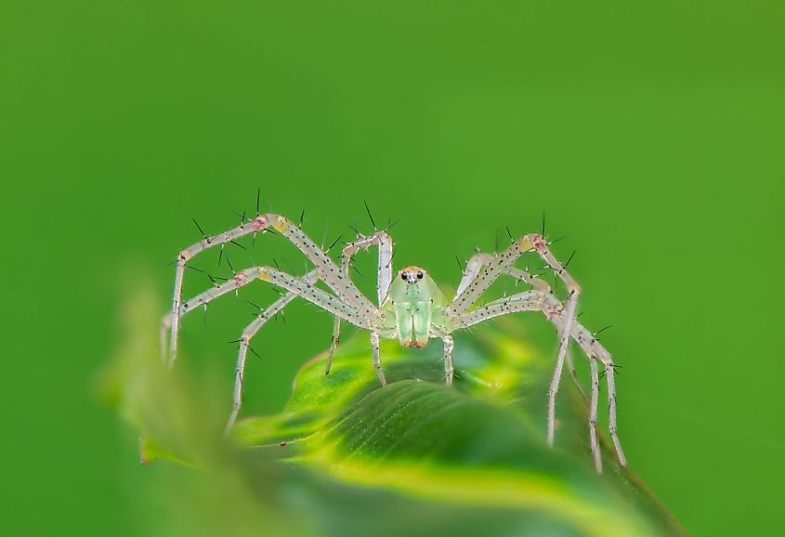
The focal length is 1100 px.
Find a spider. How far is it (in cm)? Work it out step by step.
Position in the image: (404, 306)
Endpoints: (177, 268), (608, 354)
Span in the image = sqrt((608 - 177)^2 + (354 - 268)^2) = 439 px
Physical span: about 2.1 cm
Distance = focal length * physical span / span in the image = 1100 * 2.1 / 439 = 5.3 cm
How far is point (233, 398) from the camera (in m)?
0.048
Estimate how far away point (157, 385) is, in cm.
3.9
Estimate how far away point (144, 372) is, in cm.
3.9
